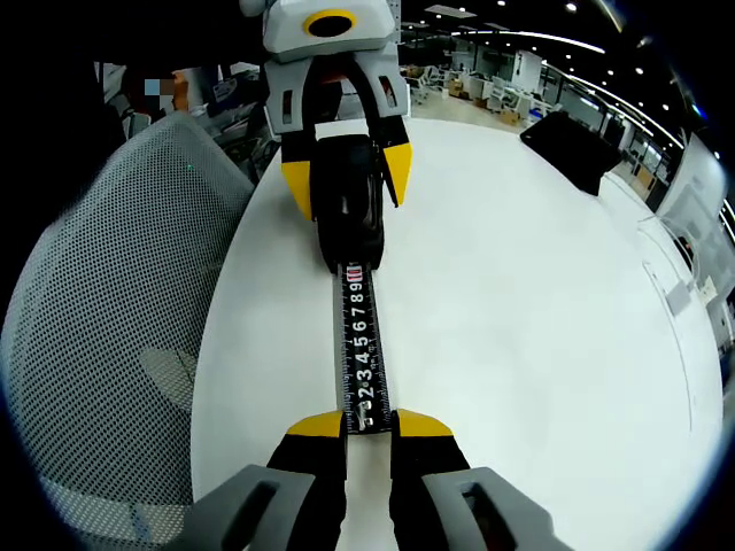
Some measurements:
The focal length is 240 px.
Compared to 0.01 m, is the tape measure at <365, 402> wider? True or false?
true
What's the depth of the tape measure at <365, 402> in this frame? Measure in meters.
~0.116 m
